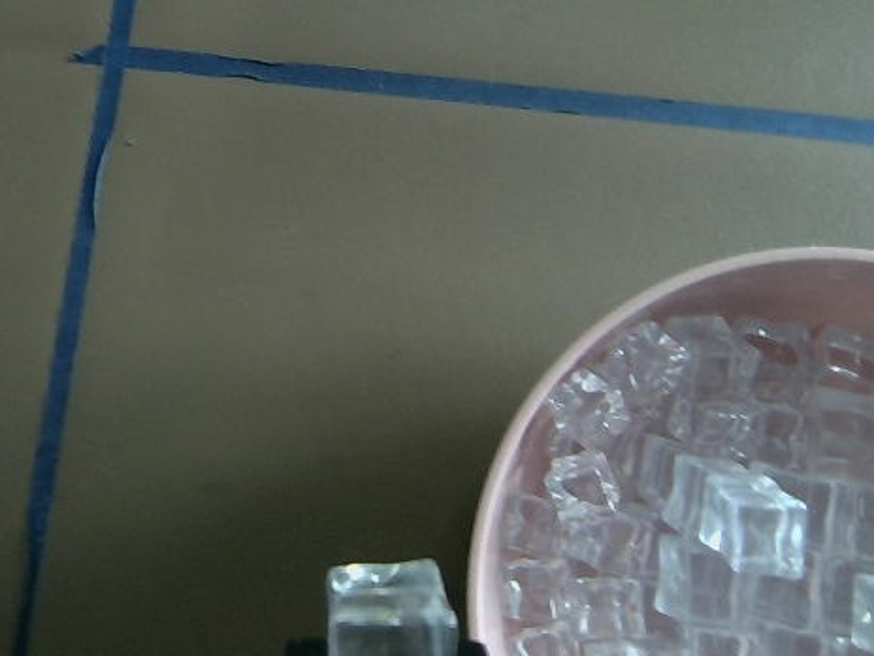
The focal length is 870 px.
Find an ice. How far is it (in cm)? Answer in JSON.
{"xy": [394, 630], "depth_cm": 14.2}
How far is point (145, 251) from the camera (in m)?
0.36
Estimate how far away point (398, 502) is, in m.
0.34
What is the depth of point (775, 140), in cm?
34.7
